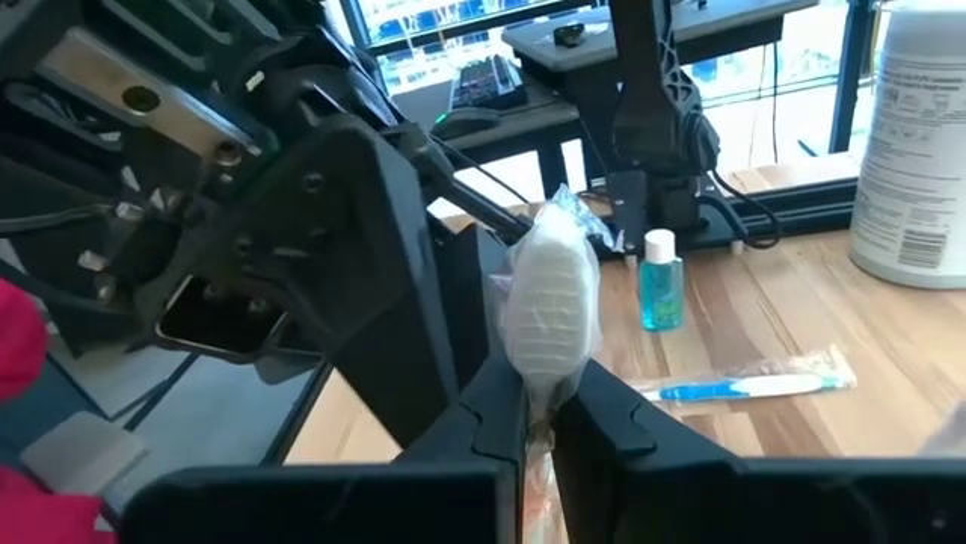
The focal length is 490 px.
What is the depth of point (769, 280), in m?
0.452
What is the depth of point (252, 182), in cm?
12.0
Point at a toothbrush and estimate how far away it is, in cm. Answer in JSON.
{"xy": [782, 384], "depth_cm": 34.7}
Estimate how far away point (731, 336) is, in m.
0.404
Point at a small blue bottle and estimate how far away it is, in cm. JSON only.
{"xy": [661, 266], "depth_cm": 39.5}
